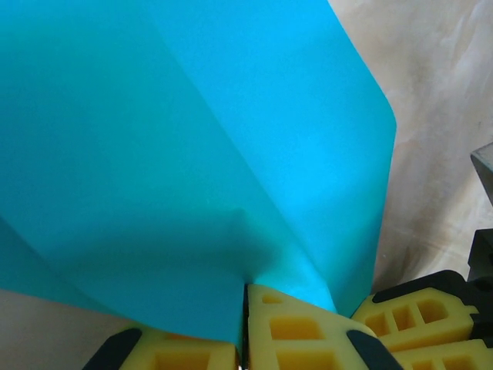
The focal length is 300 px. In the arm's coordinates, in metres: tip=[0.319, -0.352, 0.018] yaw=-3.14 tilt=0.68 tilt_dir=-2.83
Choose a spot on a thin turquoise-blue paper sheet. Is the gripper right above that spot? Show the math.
Thin turquoise-blue paper sheet: pixel (196, 148)
Going straight down, the gripper lands at: (242, 297)
Error right in the picture ≈ -0.015 m
Error up in the picture ≈ 0.047 m
Picture right, in the arm's axes = (cos(yaw), sin(yaw)) = (cos(-3.14), sin(-3.14)) = (-1.000, -0.002)
Picture up, in the arm's axes = (-sin(yaw), cos(yaw)) = (0.002, -1.000)
Move = error right × picture right + error up × picture up = -0.015 × (-1.000, -0.002) + 0.047 × (0.002, -1.000) = (0.015, -0.047) m
Goal = tip + move = (0.319, -0.352) + (0.015, -0.047) = (0.334, -0.399) m
Length of the move = √(0.015² + (-0.047)²) = 0.049 m
Lined up (within 0.02 m)? 0.049 ≥ 0.02, so no
